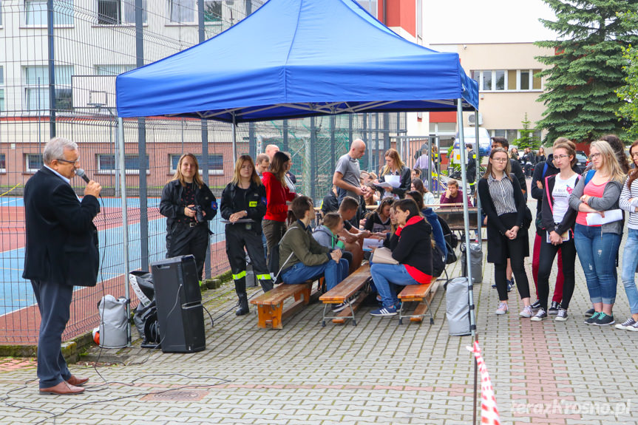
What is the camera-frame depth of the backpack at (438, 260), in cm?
861.7
